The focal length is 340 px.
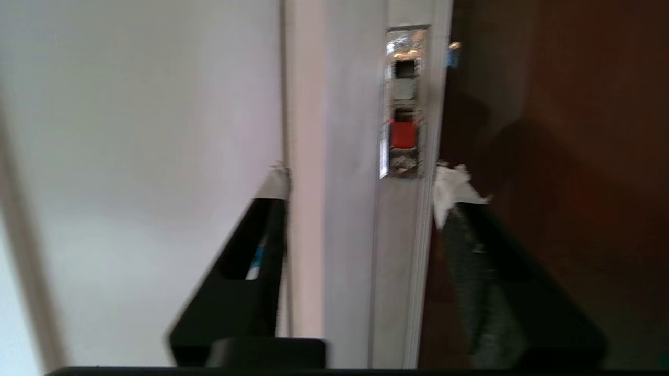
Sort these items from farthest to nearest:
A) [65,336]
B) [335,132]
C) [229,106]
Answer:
[65,336] → [229,106] → [335,132]

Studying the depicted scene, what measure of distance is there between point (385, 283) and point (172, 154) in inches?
15.34

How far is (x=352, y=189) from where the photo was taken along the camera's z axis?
214 millimetres

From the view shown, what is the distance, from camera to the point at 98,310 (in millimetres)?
604

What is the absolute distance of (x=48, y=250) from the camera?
590 millimetres

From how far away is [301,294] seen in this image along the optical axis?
49.7 centimetres

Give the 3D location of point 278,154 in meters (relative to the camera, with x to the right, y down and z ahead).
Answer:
(-0.074, -0.045, 0.452)

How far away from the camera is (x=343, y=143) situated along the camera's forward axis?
0.207 metres

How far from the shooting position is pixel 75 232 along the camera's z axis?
1.855ft

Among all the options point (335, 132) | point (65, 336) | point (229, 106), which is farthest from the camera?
point (65, 336)

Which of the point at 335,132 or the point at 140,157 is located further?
the point at 140,157

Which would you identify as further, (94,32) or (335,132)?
(94,32)

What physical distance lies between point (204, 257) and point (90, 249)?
0.707ft

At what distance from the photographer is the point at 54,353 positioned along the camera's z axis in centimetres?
66.3

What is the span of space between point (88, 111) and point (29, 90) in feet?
0.333

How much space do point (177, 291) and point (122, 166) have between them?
21.6cm

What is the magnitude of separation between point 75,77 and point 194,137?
19.8 centimetres

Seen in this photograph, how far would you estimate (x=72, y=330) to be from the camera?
63.2 cm

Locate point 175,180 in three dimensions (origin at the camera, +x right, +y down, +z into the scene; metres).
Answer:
(-0.235, -0.012, 0.498)

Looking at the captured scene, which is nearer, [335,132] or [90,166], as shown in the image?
[335,132]

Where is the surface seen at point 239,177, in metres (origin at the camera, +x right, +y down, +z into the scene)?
(-0.134, -0.016, 0.476)

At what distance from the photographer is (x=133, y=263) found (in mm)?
558

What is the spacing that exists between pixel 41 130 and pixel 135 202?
184 mm
